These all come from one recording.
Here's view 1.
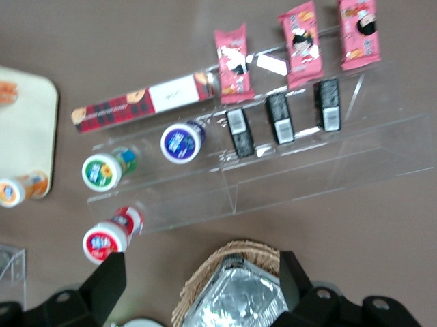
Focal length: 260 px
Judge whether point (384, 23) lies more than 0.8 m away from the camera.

no

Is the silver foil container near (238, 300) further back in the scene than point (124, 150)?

yes

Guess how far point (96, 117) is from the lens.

0.44 m

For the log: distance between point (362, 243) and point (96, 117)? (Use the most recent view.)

0.58 m

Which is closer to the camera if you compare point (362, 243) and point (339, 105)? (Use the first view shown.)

point (339, 105)

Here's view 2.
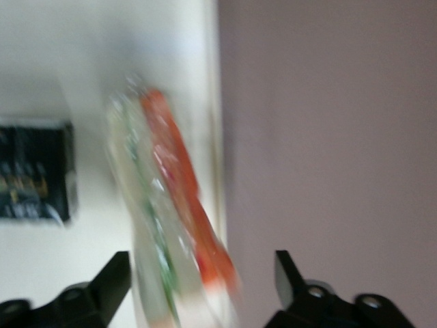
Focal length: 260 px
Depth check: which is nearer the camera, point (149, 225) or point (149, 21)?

point (149, 225)

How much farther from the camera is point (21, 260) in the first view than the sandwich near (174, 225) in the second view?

0.49 m

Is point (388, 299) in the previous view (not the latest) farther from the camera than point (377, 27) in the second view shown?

no

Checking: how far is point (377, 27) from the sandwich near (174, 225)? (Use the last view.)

0.23 m

